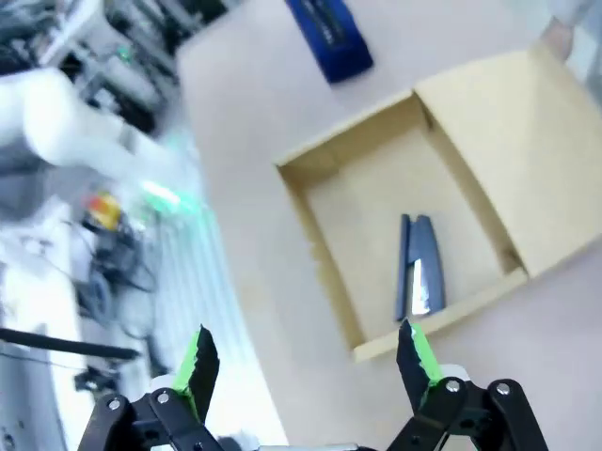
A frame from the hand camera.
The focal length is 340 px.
distance camera to the point at (399, 137) - 42.7 cm
the point at (445, 16) → the point at (289, 84) length - 29.0 cm
the point at (109, 244) depth (from camera) - 79.8 cm
